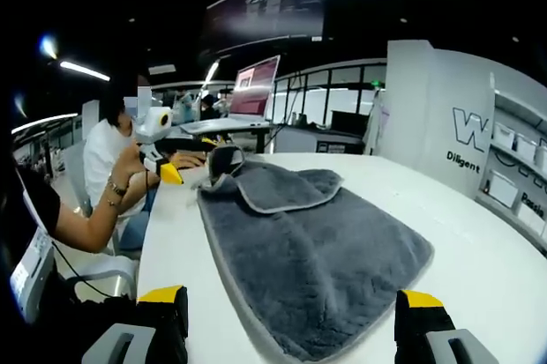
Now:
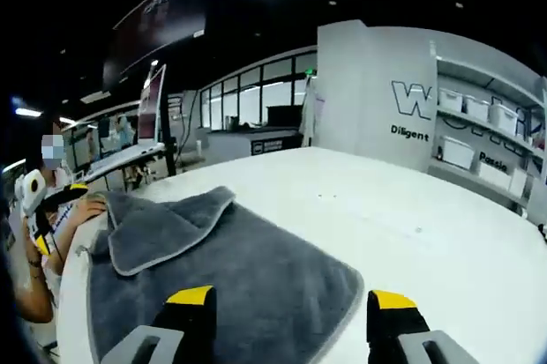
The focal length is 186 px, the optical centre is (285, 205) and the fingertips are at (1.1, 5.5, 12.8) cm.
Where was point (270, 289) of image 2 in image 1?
[383, 237]
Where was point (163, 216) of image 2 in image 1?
[292, 177]
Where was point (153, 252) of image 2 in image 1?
[285, 200]
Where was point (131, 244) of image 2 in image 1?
[264, 191]
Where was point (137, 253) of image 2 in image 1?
[271, 198]
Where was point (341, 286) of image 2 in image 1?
[423, 246]
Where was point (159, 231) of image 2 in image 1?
[288, 187]
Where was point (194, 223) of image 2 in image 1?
[318, 188]
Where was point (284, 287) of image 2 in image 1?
[391, 238]
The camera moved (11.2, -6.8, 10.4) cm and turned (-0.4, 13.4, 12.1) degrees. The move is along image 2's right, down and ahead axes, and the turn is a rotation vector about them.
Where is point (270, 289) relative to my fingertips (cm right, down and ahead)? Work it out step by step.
Match in image 1: (383, 237)
Lens distortion: too large to triangulate
Estimated depth ≈ 18.6 cm
Right of the camera ≈ -1.6 cm
Down from the camera ≈ 9.0 cm
Offset = (right, down, depth) - fingertips = (-1.6, 9.0, 18.6) - (1.1, 5.5, 12.8) = (-2.7, 3.5, 5.8) cm
Between the fingers? no
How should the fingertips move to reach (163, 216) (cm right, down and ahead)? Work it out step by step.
Match in image 1: (292, 177)
Lens distortion: too large to triangulate
Estimated depth ≈ 25.5 cm
Right of the camera ≈ -19.8 cm
Down from the camera ≈ 1.7 cm
Offset = (right, down, depth) - fingertips = (-19.8, 1.7, 25.5) - (1.1, 5.5, 12.8) = (-20.9, -3.8, 12.7) cm
Between the fingers? no
